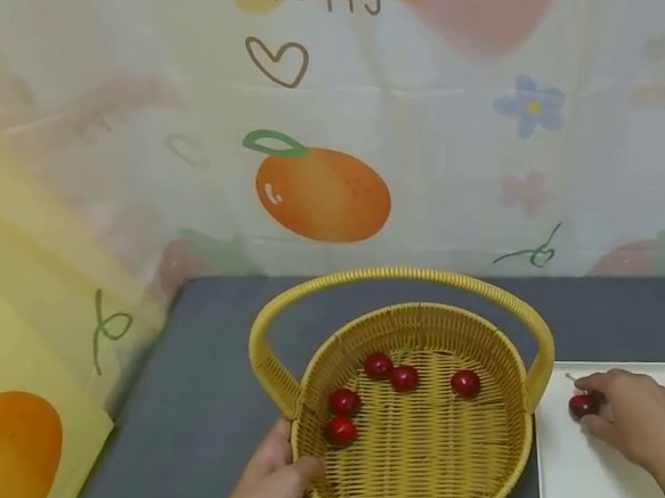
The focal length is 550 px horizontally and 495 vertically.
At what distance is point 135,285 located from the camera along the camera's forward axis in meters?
0.74

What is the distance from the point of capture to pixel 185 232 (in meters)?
0.79

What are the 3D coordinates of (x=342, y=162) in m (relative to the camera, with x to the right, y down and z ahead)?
(0.013, -0.106, 0.635)

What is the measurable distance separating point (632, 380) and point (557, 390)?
0.12 meters

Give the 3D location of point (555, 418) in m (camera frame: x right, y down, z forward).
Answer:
(0.235, 0.202, 0.545)

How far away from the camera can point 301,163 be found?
643 millimetres

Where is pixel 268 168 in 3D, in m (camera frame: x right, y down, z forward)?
(-0.068, -0.100, 0.666)

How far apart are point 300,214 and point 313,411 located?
0.27 m

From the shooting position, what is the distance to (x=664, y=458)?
376 millimetres

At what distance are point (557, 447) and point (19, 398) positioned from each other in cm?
48.9

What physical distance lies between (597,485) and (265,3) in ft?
1.87

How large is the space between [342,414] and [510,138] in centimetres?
36.8

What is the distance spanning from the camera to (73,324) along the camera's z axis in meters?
0.67

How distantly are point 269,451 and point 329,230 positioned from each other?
331 millimetres

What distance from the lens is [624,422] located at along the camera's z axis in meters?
0.43

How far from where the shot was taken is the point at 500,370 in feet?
1.91

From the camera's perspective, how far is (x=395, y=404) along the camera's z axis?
23.69 inches

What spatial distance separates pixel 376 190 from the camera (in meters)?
0.66
